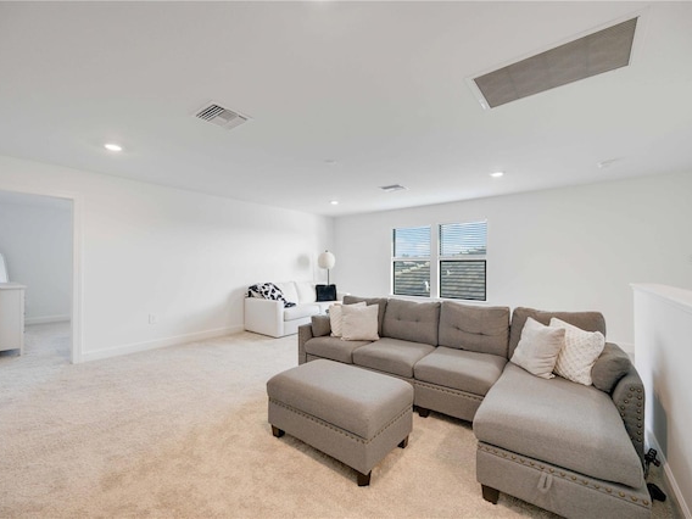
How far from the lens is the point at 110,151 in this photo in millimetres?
3066

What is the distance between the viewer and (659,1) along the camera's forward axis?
1325 mm

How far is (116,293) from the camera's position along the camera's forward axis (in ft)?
13.0

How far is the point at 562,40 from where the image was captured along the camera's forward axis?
153 cm

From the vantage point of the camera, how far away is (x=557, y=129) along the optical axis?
8.41ft

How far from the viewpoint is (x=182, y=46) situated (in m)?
1.56

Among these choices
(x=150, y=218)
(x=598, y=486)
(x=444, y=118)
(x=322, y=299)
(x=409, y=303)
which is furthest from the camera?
(x=322, y=299)

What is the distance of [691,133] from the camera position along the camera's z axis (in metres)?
2.67

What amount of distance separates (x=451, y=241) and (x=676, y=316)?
4.14 metres

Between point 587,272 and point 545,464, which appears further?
point 587,272

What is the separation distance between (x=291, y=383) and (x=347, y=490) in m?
0.69

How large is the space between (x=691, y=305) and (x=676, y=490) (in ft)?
3.29

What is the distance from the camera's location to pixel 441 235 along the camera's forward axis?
594 cm

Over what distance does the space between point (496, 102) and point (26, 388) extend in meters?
4.78

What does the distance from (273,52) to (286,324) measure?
4079 millimetres

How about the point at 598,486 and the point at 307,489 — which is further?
the point at 307,489

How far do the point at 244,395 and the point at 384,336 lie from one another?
1485 millimetres

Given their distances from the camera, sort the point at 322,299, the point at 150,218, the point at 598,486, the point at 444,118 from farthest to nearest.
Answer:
the point at 322,299, the point at 150,218, the point at 444,118, the point at 598,486

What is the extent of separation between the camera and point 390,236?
6.52m

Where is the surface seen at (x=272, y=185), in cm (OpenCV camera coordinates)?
(-105, -105, 438)

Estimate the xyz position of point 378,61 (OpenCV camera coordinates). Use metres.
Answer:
(0.17, -1.08, 1.69)

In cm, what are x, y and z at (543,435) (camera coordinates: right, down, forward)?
(94, 84, 148)

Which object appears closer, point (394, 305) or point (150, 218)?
point (394, 305)
